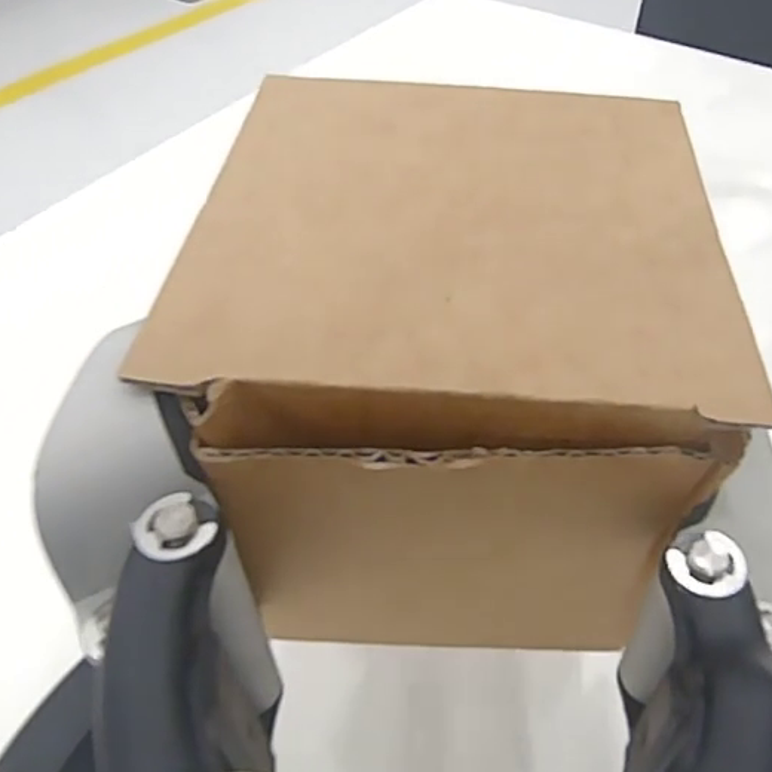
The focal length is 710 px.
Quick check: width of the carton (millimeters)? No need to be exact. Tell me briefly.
Something like 85 mm.
